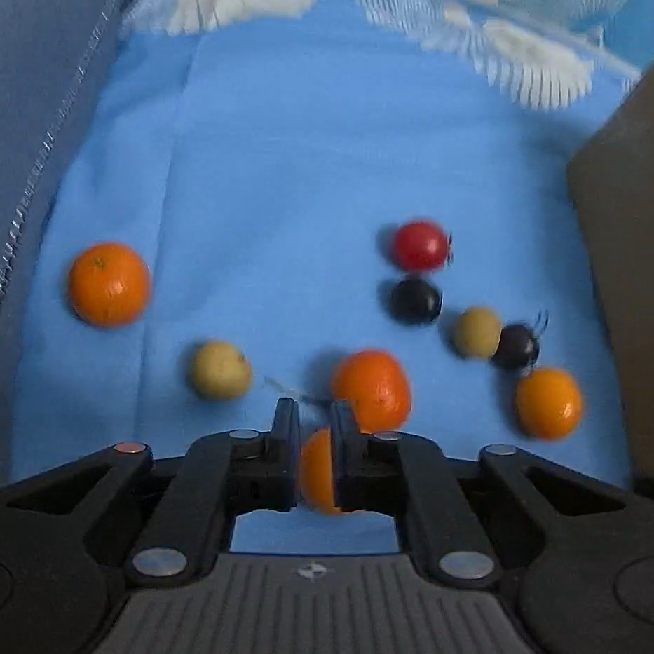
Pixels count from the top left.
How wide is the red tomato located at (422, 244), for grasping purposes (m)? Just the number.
0.03
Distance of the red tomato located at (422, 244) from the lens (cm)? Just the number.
28
